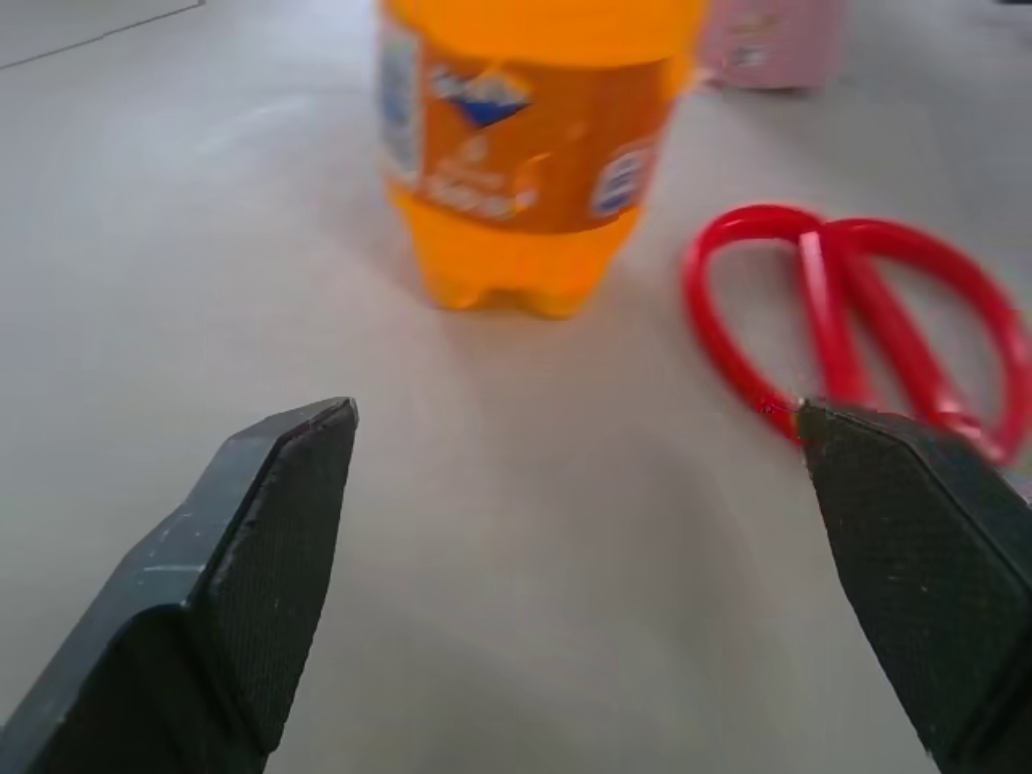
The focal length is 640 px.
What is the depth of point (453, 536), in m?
0.115
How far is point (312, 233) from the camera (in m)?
0.166
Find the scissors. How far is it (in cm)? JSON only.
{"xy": [840, 278], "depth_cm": 16.7}
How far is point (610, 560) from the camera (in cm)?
11.5
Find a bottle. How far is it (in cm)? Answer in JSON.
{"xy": [524, 108], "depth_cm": 10.9}
